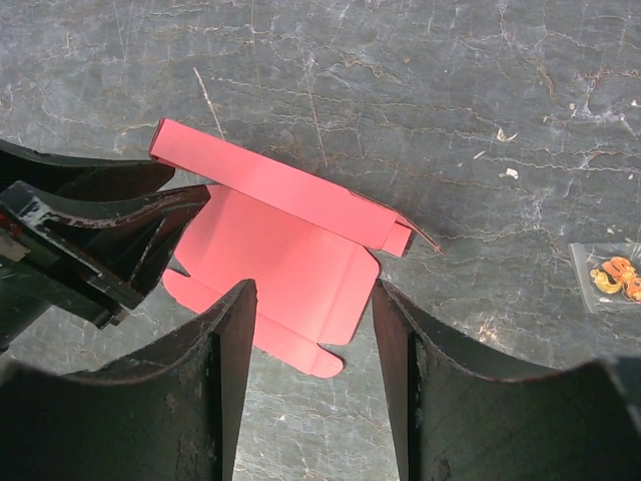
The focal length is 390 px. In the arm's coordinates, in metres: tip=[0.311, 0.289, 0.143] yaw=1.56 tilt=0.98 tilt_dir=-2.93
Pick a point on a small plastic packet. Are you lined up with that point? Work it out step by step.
Small plastic packet: at (606, 268)
Going straight down, the gripper lands at: (372, 278)
Offset right in the image: about 0.137 m
Offset up in the image: about 0.005 m
Image right, in the arm's axes = (cos(yaw), sin(yaw)) = (cos(1.56), sin(1.56)) = (0.011, 1.000)
Image up, in the arm's axes = (-sin(yaw), cos(yaw)) = (-1.000, 0.011)
Move = offset right * image right + offset up * image up = 0.137 * (0.011, 1.000) + 0.005 * (-1.000, 0.011) = (-0.003, 0.137) m
Target = tip + move = (0.311, 0.289) + (-0.003, 0.137) = (0.308, 0.426) m
Distance to move = sqrt((-0.003)^2 + 0.137^2) = 0.137 m
Lined up (within 0.02 m)? 0.137 >= 0.02, so no
